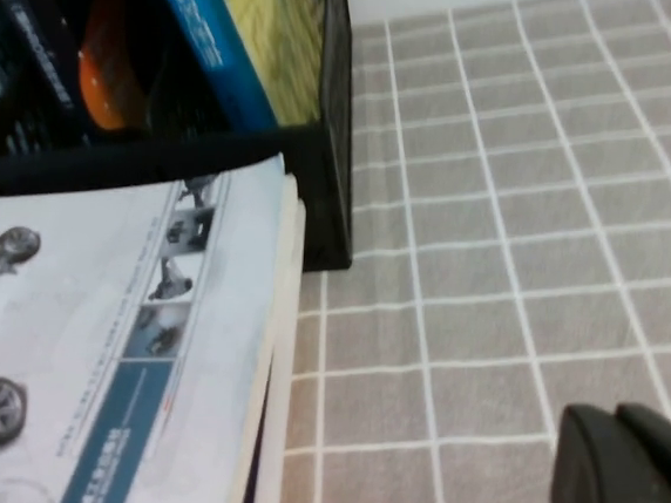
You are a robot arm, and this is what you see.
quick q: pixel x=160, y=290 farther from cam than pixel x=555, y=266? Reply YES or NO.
NO

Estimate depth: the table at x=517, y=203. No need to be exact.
409 mm

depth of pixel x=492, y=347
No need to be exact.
339 mm

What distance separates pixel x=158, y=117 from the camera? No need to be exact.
350 mm

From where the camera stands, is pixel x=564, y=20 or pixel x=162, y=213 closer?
pixel x=162, y=213

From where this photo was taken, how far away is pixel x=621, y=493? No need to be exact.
87 mm

